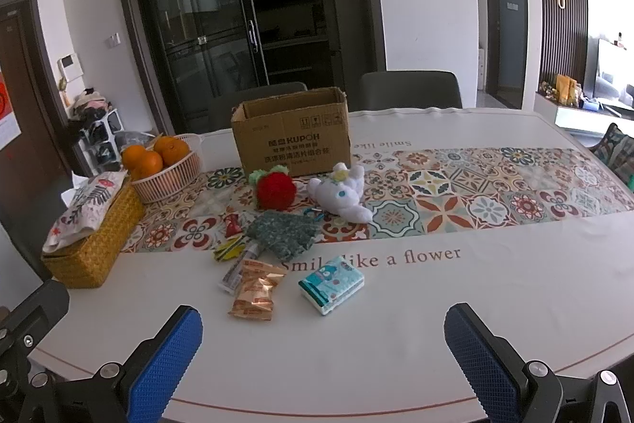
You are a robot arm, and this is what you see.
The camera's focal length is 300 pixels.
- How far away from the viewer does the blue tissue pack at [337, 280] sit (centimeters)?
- 37.6 centimeters
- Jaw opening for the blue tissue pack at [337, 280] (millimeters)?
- 75 millimeters
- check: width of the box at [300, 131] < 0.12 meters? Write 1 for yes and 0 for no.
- 0
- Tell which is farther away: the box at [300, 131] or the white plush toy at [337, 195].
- the box
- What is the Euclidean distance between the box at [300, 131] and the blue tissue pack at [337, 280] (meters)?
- 0.320 meters
